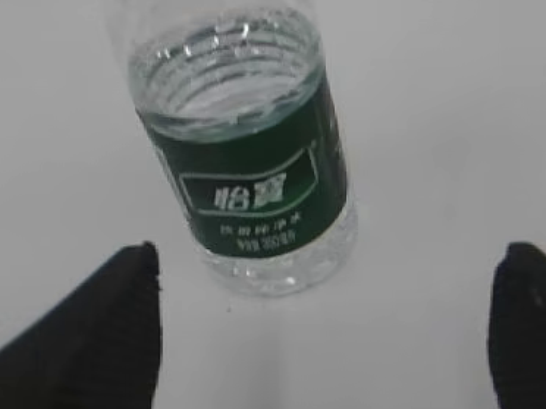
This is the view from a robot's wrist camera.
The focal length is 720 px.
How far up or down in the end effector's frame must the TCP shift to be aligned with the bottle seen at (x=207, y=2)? 2.5 cm up
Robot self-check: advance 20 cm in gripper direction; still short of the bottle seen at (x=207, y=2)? No
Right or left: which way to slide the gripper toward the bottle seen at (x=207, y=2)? left
